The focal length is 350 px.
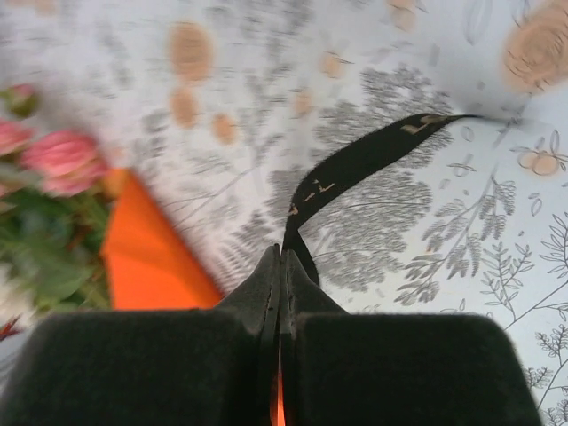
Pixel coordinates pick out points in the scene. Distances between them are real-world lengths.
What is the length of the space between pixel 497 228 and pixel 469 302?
0.176 ft

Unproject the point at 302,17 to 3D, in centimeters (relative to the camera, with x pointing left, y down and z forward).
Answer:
(-0.9, -10.8, 19.2)

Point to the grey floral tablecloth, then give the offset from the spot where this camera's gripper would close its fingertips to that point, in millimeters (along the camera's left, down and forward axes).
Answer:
[496, 266], offset (-121, 12, 47)

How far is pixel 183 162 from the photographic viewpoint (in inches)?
11.32

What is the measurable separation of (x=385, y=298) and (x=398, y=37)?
165mm

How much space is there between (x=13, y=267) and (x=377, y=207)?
15.12 inches

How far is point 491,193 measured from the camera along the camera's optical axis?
0.182 metres

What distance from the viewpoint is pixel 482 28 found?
155 millimetres

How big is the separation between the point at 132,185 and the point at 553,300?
0.312 metres

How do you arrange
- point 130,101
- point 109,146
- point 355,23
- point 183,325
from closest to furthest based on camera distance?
point 183,325, point 355,23, point 130,101, point 109,146

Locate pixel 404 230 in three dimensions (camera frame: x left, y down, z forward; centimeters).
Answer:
(-7.3, 1.2, 21.6)

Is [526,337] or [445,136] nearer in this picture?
[445,136]

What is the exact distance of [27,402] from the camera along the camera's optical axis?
0.095ft

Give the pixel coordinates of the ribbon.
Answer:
(364, 160)

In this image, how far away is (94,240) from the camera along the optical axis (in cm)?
36.5

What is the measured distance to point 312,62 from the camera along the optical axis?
20.0 centimetres

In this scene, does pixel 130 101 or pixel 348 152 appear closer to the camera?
pixel 348 152

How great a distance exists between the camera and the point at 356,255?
0.241 metres

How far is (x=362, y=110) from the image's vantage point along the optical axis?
197mm
